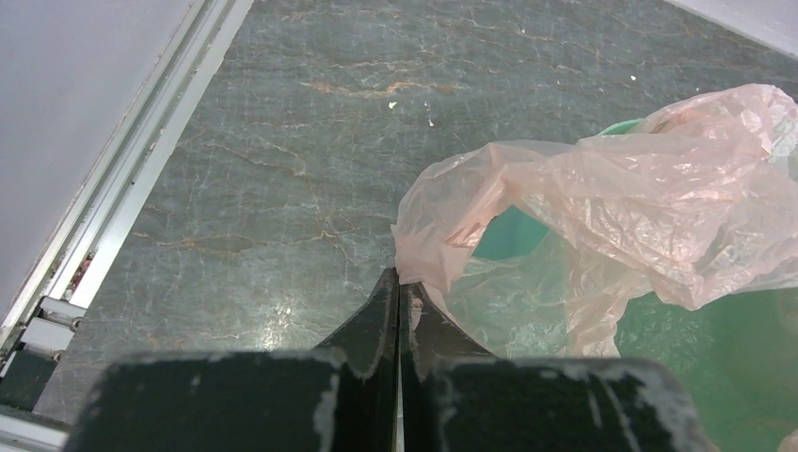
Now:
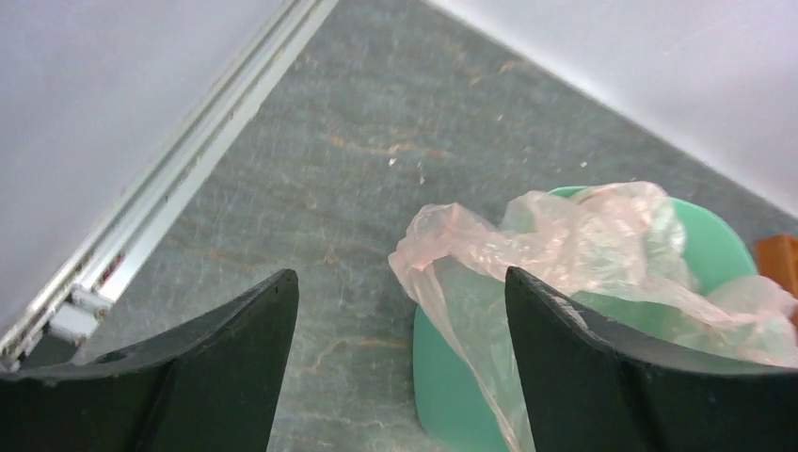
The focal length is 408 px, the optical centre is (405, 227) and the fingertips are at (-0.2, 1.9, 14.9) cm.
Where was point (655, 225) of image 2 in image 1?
[775, 152]
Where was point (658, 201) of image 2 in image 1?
[778, 113]
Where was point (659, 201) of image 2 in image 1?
[780, 111]
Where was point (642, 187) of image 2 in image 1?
[753, 94]
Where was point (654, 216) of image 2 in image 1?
[774, 137]
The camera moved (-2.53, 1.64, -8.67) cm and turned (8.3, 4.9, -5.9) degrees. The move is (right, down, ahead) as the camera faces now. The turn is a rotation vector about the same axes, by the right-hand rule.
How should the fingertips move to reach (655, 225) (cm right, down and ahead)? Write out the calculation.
Same point in image 1: (775, 152)
Lens distortion: small
With the camera's turn undone = (775, 152) rotated by (-8.3, -4.9, 5.9) degrees = (715, 248)
Disparity in x = 715 - 655 = 60 px
Pixels from centre = 715 - 405 = 310 px
Depth = (focal length * move right - pixels from centre * move ahead) / disparity = (408 * (-2.53) - 310 * (-8.67)) / 60 = (-1032.24 - (-2687.7)) / 60 = 1655.46 / 60 = 27.6 cm
Right of the camera = (x - centre x) * depth / focal length = (655 - 405) * 27.6 / 408 = 16.9 cm
Down from the camera = (y - centre y) * depth / focal length = (225 - 227) * 27.6 / 408 = -0.1 cm
Offset = (right, down, depth) - fingertips = (16.9, -0.1, 27.6) - (-0.2, 1.9, 14.9) = (17.1, -2.0, 12.7) cm
Between the fingers? no
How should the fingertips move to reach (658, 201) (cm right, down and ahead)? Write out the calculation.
Same point in image 1: (778, 113)
Lens distortion: small
With the camera's turn undone = (778, 113) rotated by (-8.3, -4.9, 5.9) degrees = (717, 214)
Disparity in x = 717 - 658 = 59 px
Pixels from centre = 717 - 405 = 312 px
Depth = (focal length * move right - pixels from centre * move ahead) / disparity = (408 * (-2.53) - 312 * (-8.67)) / 59 = (-1032.24 - (-2705.04)) / 59 = 1672.8 / 59 = 28.4 cm
Right of the camera = (x - centre x) * depth / focal length = (658 - 405) * 28.4 / 408 = 17.6 cm
Down from the camera = (y - centre y) * depth / focal length = (201 - 227) * 28.4 / 408 = -1.8 cm
Offset = (right, down, depth) - fingertips = (17.6, -1.8, 28.4) - (-0.2, 1.9, 14.9) = (17.8, -3.7, 13.5) cm
Between the fingers? no
